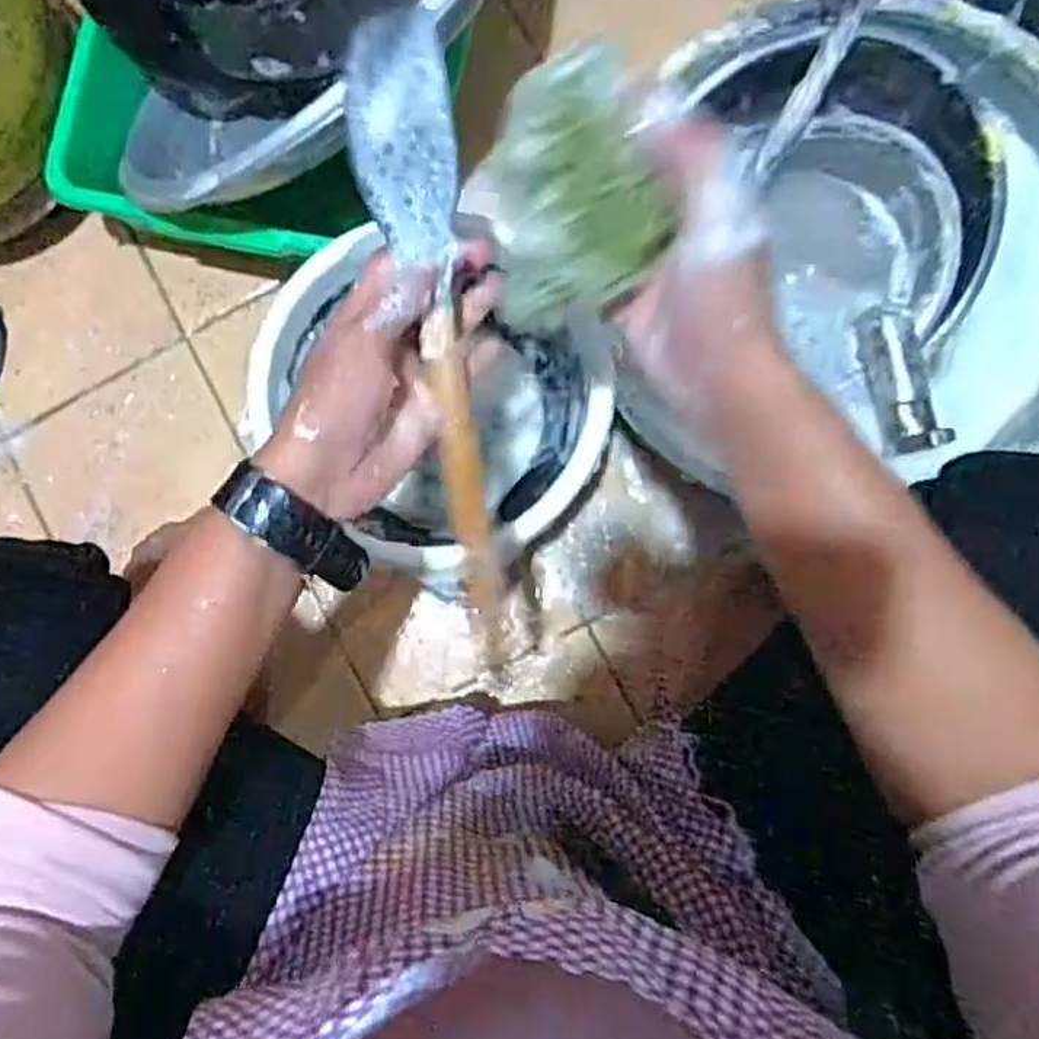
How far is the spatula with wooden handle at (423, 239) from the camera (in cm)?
41.2
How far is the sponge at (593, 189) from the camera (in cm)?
35.2
